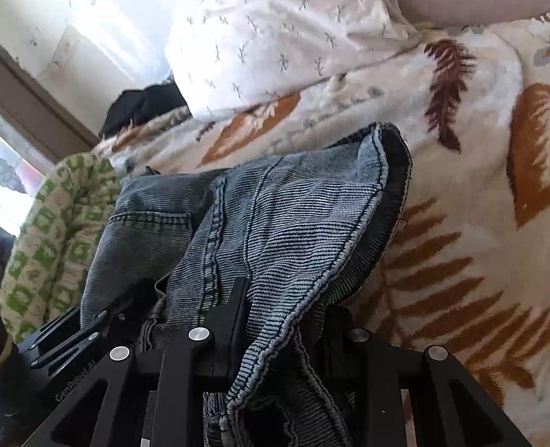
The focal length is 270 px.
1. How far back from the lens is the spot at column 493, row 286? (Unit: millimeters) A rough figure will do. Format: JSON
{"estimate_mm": 106}
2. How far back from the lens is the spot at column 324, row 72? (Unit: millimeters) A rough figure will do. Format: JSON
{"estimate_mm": 301}
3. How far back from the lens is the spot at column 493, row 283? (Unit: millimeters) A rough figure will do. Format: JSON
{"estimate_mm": 107}
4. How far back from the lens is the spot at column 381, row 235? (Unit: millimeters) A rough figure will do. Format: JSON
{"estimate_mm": 102}
